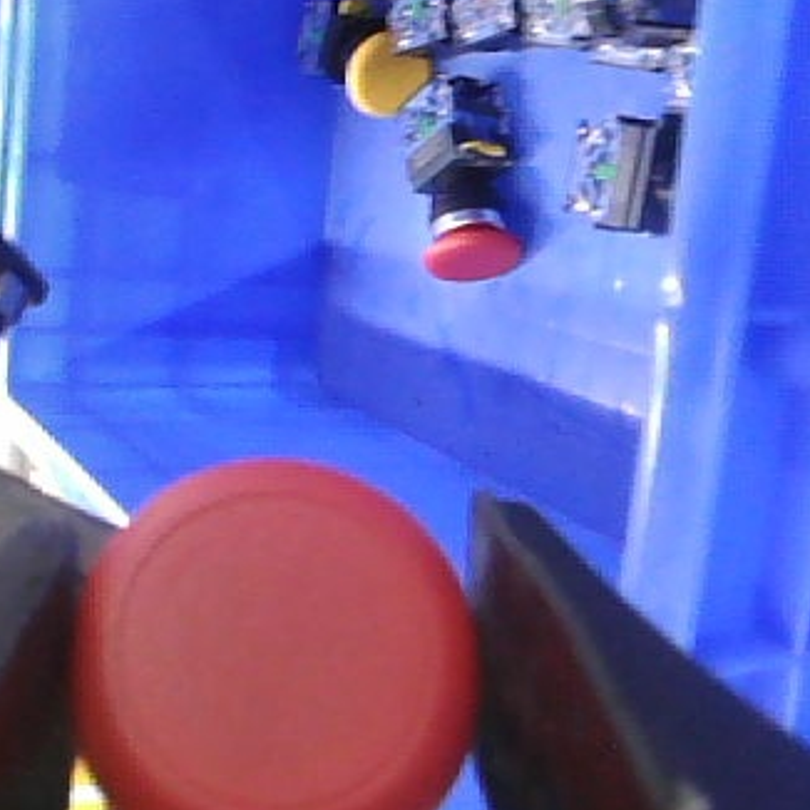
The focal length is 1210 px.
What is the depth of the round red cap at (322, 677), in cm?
10.1
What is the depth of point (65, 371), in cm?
55.4
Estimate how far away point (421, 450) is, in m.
0.498
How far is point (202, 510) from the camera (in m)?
0.104
